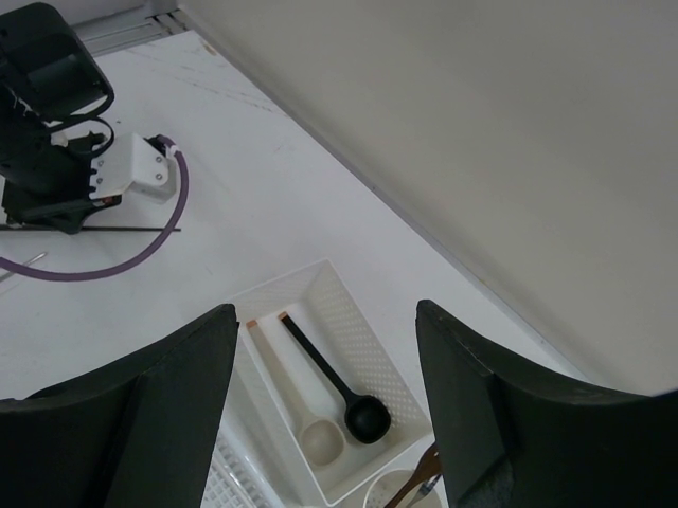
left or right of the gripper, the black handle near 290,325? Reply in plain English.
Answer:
Left!
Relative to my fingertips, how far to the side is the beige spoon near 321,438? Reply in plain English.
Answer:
About 15 millimeters left, I think.
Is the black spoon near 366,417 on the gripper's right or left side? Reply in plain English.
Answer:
From what I can see, right.
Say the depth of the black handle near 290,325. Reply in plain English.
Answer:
The black handle near 290,325 sits about 486 millimeters away.
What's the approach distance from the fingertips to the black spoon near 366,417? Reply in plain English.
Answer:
The black spoon near 366,417: 71 millimeters.
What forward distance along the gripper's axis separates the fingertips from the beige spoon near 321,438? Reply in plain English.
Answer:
About 54 millimeters.
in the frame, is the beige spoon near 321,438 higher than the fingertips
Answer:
No.
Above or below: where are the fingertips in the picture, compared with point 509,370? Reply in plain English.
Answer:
In the picture, the fingertips are above point 509,370.
